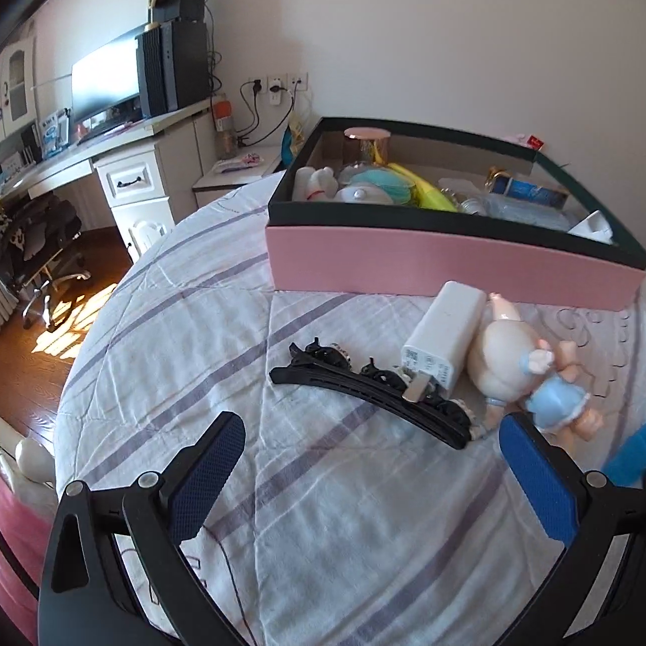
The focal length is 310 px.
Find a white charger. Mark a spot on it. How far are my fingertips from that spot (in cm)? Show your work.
Where the fingertips would meet: at (368, 405), depth ~ 13.1 cm
White charger: at (444, 341), depth ~ 12.3 cm
Forward = object depth - fingertip depth = 12.3 - 13.1 = -0.8 cm
Right of the fingertips ~ 3.1 cm
Down from the fingertips ~ -2.8 cm
Total distance = sqrt(forward**2 + right**2 + down**2) = sqrt((-0.8)**2 + 3.1**2 + (-2.8)**2) = 4.3 cm
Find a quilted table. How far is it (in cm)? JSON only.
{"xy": [187, 317], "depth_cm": 16.2}
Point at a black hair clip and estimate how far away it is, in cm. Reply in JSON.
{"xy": [372, 396], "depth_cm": 13.0}
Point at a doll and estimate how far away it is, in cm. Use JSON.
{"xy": [517, 369], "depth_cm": 11.9}
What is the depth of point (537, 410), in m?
0.126
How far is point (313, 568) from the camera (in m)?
0.089
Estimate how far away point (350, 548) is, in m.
0.096
